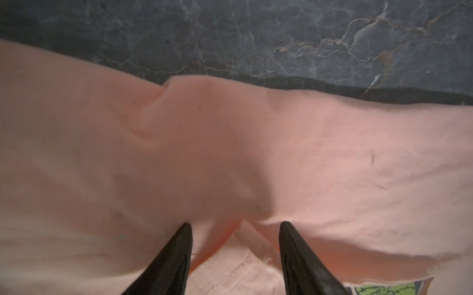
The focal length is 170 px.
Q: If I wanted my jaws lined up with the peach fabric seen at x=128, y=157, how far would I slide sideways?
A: 0.057 m left.
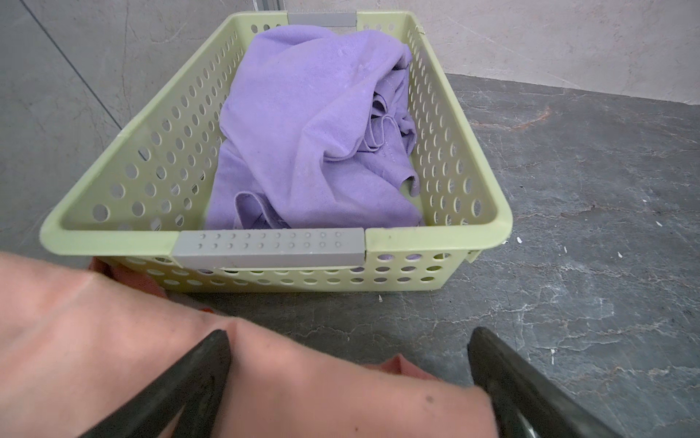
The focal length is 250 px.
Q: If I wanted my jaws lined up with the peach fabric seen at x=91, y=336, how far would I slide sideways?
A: 0.096 m left.
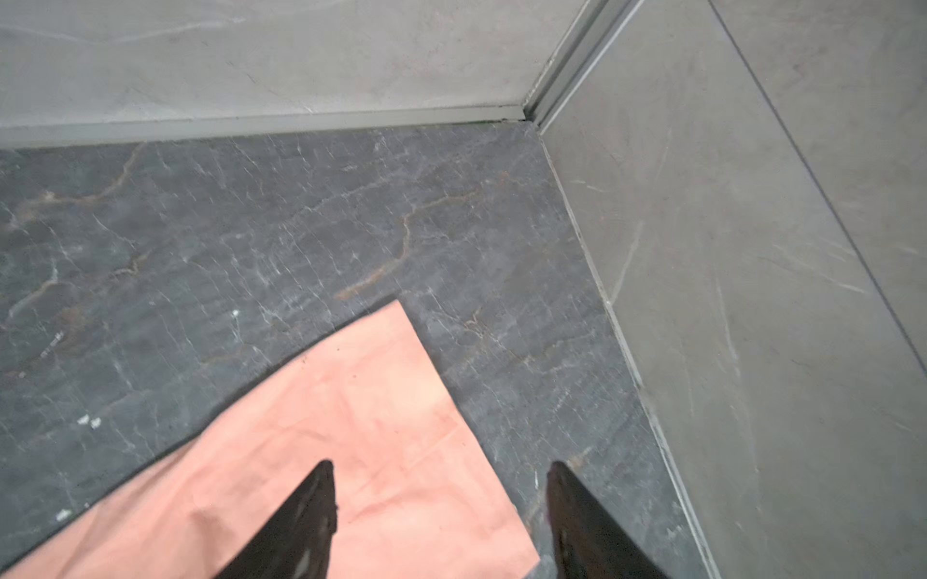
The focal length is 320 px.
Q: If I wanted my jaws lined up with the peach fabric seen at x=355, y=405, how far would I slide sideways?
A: 0.071 m left.
